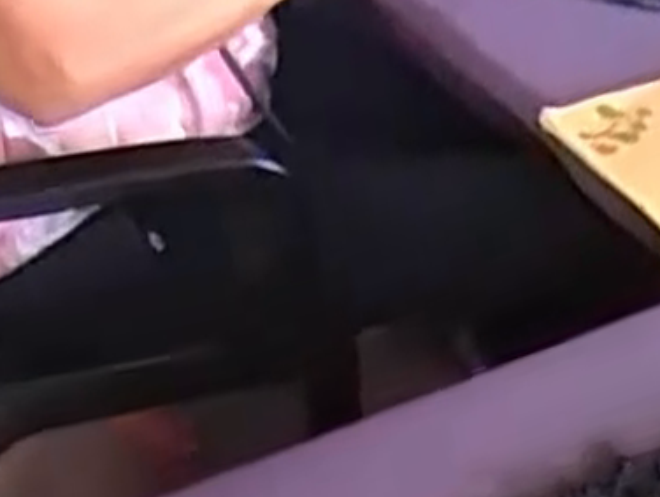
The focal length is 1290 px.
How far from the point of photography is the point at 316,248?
2.591ft

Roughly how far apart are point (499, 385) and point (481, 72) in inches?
14.37

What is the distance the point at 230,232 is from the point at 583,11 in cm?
25.3

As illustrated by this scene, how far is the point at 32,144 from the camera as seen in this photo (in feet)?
2.463

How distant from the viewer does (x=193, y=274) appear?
2.595ft

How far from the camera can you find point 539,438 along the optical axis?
48.0 cm

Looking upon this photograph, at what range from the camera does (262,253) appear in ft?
2.581

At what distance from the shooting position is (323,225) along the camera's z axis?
0.787 meters

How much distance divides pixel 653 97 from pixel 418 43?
18.1cm

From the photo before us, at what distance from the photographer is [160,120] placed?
2.550ft

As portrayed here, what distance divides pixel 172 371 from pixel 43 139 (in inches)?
6.84

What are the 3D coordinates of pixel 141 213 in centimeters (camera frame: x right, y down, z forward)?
(-11.1, -2.0, 77.1)

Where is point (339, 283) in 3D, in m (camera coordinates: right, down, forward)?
(0.006, 0.023, 0.821)

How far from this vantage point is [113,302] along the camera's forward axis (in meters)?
0.801

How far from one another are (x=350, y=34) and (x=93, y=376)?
27.5cm

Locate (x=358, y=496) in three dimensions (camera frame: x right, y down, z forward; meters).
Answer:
(0.010, 0.088, 0.455)

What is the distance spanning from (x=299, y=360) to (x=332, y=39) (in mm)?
211

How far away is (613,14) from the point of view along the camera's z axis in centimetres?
80.1
